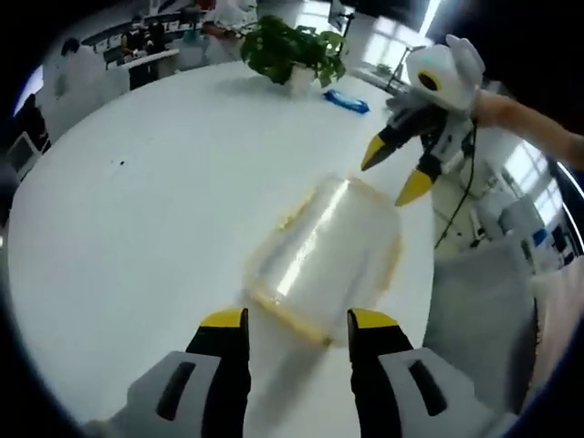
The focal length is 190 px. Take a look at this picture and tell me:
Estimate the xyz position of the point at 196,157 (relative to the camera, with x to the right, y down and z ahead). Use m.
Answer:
(-0.174, -0.106, 0.289)

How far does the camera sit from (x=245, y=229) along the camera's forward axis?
0.772 ft

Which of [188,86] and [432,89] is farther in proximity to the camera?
[188,86]

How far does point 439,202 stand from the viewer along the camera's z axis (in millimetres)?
1883

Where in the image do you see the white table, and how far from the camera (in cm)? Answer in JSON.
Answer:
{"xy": [137, 227], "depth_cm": 19.1}

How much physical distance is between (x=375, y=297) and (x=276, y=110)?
0.485 meters

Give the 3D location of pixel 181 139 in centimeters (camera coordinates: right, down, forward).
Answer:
(-23.2, -15.9, 31.1)

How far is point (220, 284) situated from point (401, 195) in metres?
0.217

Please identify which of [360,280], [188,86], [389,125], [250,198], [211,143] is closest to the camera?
[389,125]

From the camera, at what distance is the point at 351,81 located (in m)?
1.124

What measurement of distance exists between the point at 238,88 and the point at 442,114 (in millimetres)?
630

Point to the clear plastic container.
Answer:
[324,255]

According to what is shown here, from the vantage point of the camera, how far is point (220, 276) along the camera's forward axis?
19.3 cm

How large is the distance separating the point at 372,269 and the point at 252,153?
274 mm

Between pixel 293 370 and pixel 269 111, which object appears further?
pixel 269 111

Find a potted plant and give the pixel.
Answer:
[297, 51]

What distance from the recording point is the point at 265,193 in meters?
0.277

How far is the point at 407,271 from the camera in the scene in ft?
0.847

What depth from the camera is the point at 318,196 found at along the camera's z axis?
0.300 m

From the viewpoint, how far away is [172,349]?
12.9 centimetres
